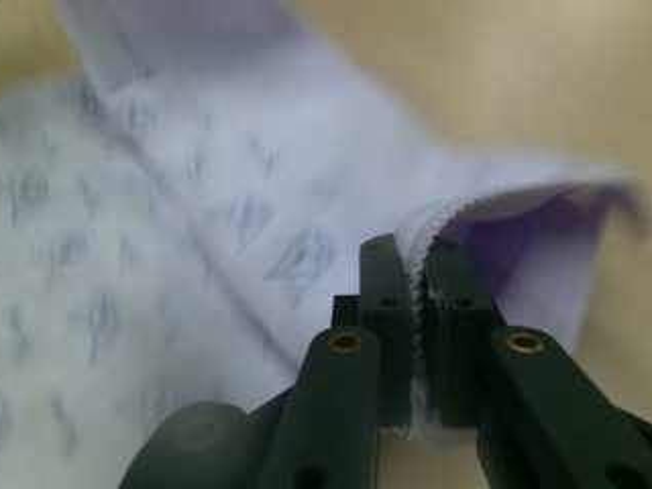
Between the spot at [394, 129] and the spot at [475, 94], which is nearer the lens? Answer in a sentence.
Of the spot at [475, 94] and the spot at [394, 129], the lower depth value goes to the spot at [394, 129].

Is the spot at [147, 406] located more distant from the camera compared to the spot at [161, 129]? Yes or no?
No

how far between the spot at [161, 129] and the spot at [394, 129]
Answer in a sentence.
As the crow flies, the spot at [161, 129] to the spot at [394, 129] is 12.4 centimetres.

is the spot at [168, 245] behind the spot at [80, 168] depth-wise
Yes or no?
No

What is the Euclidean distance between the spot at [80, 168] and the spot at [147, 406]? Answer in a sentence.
The Euclidean distance from the spot at [80, 168] to the spot at [147, 406] measures 14.8 centimetres.

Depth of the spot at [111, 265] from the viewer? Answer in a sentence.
The z-distance from the camera to the spot at [111, 265] is 21.2 centimetres.

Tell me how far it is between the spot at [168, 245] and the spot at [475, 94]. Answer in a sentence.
The real-world distance between the spot at [168, 245] and the spot at [475, 94] is approximately 18.6 centimetres.

